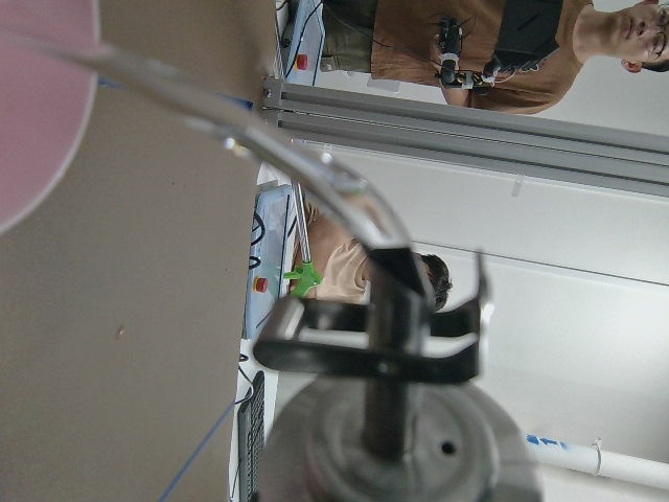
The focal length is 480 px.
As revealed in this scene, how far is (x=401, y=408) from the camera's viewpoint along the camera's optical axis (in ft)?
0.568

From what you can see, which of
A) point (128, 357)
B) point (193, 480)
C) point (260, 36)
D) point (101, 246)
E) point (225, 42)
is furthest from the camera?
point (193, 480)

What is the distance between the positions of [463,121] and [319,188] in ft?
1.086

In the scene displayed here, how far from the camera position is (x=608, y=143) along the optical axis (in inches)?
20.32

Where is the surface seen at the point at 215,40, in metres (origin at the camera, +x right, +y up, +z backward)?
(-0.107, 0.187, -0.431)

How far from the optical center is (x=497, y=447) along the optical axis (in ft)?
0.598

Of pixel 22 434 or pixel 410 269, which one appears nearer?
pixel 410 269

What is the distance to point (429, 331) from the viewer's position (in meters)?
0.171

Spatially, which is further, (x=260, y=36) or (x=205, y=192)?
(x=260, y=36)

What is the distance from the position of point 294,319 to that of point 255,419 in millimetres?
1087

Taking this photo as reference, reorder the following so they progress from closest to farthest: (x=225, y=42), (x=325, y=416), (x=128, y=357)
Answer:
(x=325, y=416), (x=128, y=357), (x=225, y=42)

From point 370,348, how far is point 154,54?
281mm

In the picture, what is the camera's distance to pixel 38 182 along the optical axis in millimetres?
98

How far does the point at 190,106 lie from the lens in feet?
1.268

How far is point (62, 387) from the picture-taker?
1.000ft

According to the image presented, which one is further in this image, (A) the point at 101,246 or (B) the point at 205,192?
(B) the point at 205,192

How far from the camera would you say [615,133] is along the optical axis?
1.685 ft

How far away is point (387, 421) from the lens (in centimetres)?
17.4

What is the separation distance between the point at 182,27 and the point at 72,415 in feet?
0.957

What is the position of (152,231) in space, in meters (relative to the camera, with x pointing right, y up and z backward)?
(-0.145, 0.014, -0.382)

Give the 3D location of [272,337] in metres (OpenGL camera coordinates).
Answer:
(-0.023, -0.031, -0.172)

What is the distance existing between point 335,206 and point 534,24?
1095mm

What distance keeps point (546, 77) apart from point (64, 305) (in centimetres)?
151.1
